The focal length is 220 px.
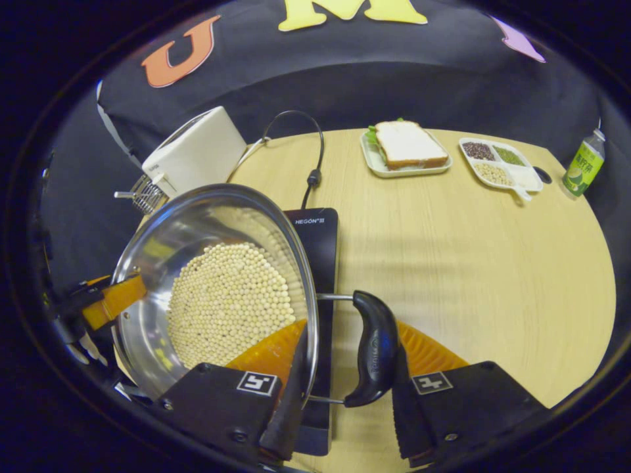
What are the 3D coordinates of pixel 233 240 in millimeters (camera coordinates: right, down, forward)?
(-97, 4, 236)

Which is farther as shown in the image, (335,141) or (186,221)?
(335,141)

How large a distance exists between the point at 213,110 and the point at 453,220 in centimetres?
55.2

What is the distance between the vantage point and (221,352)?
0.165 metres

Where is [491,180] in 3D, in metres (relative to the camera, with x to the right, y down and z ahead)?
(0.284, -0.108, 0.246)

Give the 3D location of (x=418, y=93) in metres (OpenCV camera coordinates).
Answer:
(0.246, -0.426, 0.377)

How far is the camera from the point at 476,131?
1.359 ft

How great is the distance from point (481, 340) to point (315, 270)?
21.4cm

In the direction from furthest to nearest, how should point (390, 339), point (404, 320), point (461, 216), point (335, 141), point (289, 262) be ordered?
point (335, 141) > point (461, 216) > point (404, 320) > point (289, 262) > point (390, 339)

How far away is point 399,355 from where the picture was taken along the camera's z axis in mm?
85

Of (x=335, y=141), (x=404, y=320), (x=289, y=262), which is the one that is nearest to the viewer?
(x=289, y=262)

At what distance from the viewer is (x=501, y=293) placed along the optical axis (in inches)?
6.94

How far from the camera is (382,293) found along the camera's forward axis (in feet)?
0.752

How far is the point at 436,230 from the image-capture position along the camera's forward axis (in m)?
0.252

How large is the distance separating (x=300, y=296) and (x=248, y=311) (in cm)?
6.1

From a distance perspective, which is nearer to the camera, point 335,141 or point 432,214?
point 432,214

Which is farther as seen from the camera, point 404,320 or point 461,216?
point 461,216

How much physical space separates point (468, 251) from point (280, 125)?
512 mm

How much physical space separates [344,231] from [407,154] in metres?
0.176

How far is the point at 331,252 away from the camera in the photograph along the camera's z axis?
0.209m

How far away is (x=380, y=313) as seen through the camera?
0.108 meters

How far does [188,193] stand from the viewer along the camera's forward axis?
8.18 inches

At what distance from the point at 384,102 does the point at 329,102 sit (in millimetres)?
143
